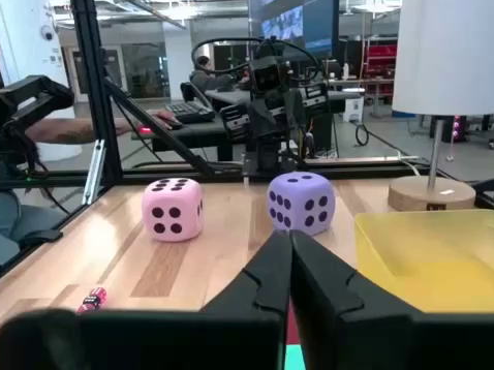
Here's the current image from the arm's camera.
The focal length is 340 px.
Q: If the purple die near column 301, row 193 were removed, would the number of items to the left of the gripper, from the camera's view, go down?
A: No.
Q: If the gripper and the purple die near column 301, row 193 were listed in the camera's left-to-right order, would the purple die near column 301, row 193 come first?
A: No.
